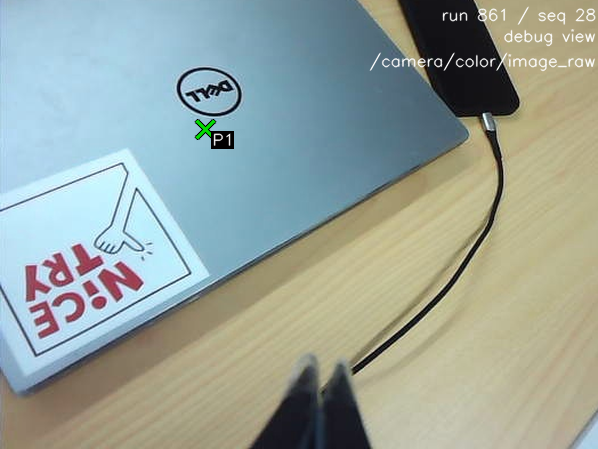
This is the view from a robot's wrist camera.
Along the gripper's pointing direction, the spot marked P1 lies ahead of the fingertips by nine inches.
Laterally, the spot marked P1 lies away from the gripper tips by four inches to the left.
